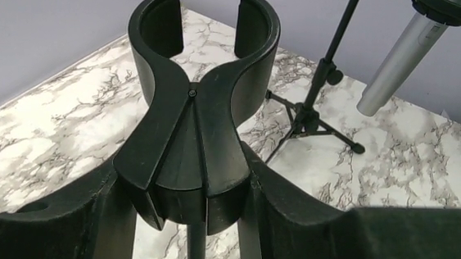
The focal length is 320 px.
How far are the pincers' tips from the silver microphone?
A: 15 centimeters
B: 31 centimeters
B

